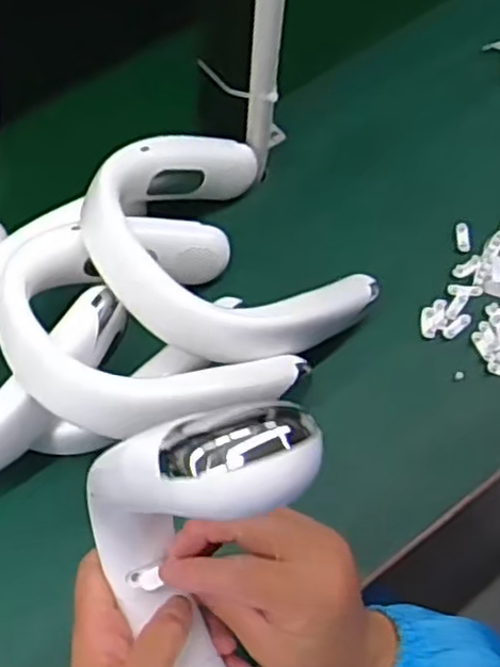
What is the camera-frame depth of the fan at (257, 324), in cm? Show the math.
Edges: (116, 152), (305, 353)
Real size across the line of sight ≈ 21.2 cm
Size in the image = sqrt((305 - 116)^2 + (353 - 152)^2) = 276 px
Focal length ≈ 740 px
Depth = focal length * real size / size in the image = 740 * 21.2 / 276 = 56.8 cm
